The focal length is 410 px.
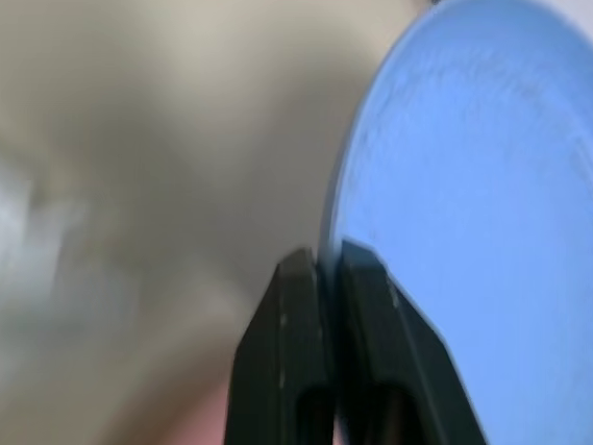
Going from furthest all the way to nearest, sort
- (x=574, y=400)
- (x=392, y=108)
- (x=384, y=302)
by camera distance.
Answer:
(x=574, y=400)
(x=392, y=108)
(x=384, y=302)

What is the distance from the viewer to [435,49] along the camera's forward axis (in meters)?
0.14

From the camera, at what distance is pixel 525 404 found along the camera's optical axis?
0.16m

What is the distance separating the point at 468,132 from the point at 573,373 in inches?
4.42

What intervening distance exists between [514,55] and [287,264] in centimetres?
13.8

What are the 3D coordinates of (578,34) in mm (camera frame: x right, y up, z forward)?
(120, 80, 180)

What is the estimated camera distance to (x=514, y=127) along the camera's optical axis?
0.18m

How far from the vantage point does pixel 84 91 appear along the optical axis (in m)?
0.15

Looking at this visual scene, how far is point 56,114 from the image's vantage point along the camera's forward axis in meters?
0.14

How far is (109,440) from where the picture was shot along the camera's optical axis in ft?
0.44

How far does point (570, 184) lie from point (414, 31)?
0.12 m

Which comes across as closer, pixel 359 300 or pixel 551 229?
pixel 359 300

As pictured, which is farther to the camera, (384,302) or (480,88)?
(480,88)

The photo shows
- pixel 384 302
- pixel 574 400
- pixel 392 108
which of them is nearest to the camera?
pixel 384 302

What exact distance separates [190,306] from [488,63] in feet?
0.49

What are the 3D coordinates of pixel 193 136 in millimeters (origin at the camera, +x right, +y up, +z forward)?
(-46, 39, 184)

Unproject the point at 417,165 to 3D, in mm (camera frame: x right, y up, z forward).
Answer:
(39, 19, 136)

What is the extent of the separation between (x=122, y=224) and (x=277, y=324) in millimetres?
108

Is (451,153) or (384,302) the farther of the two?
(451,153)

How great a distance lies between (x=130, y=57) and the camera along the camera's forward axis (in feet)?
0.55

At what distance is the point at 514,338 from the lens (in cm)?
15.8

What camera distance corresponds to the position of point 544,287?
0.579 ft

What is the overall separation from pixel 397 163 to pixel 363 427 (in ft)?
0.28
